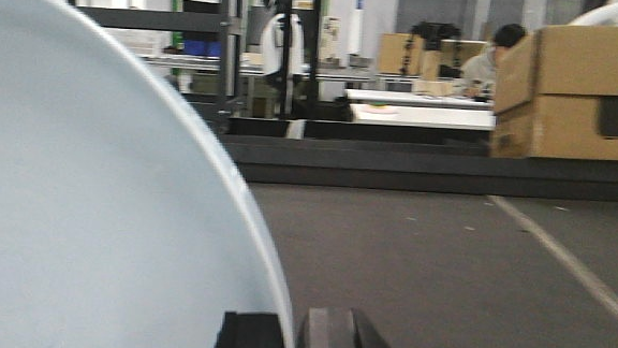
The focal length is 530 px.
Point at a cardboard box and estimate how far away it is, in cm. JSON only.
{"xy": [564, 83], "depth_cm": 106.5}
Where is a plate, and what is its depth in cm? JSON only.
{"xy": [107, 233], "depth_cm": 14.9}
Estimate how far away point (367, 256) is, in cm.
80.5
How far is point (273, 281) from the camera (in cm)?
11.2
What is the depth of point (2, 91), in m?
0.141
